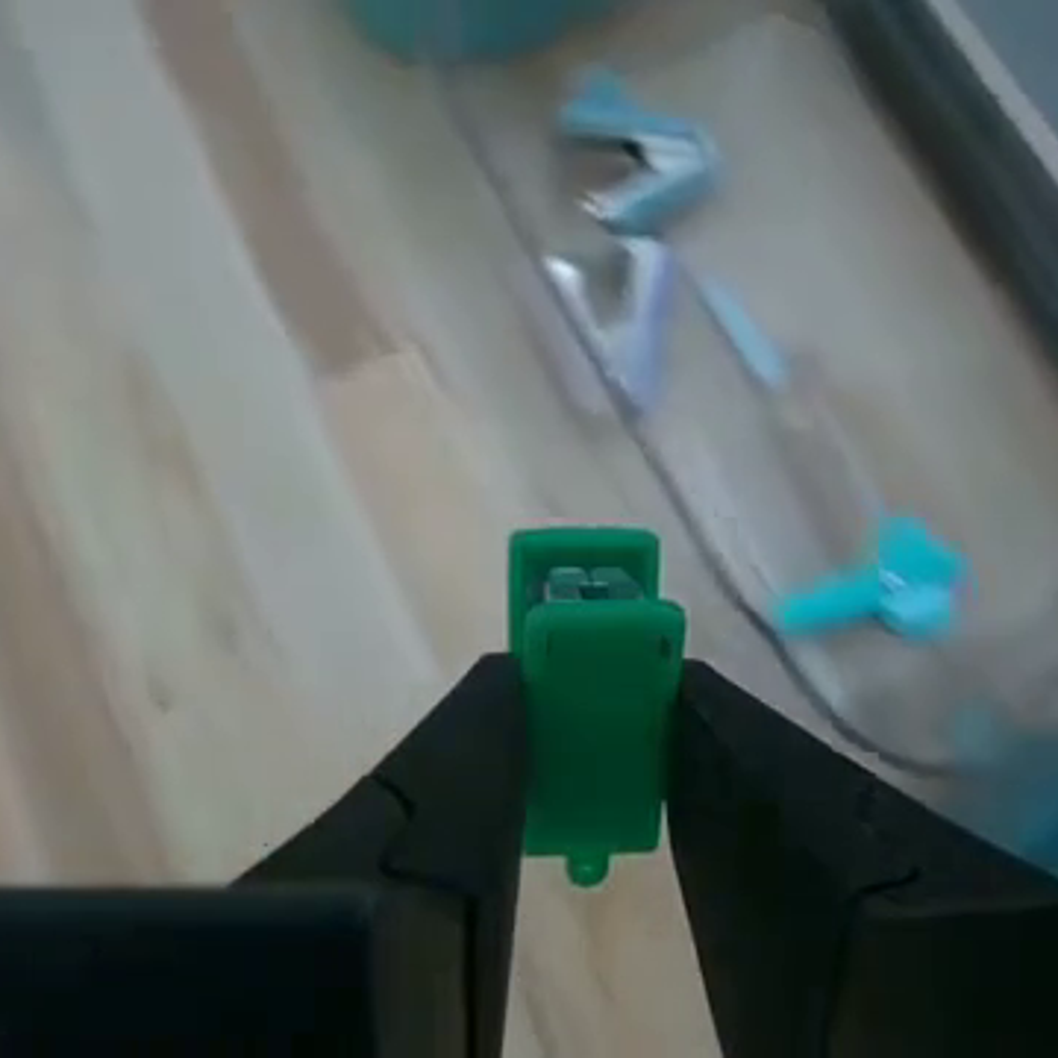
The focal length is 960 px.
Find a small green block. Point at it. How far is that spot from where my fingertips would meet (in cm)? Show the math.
Where the fingertips would meet: at (599, 698), depth ≈ 10.9 cm
Small green block: at (598, 633), depth ≈ 9.5 cm
Forward = object depth - fingertip depth = 9.5 - 10.9 = -1.4 cm
Right of the fingertips ≈ -0.2 cm
Down from the fingertips ≈ -0.9 cm
Straight-line distance = √(forward² + right² + down²) = √((-1.4)² + (-0.2)² + (-0.9)²) = 1.7 cm
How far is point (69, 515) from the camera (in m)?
0.307
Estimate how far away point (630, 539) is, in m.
0.110
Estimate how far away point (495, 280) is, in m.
0.323
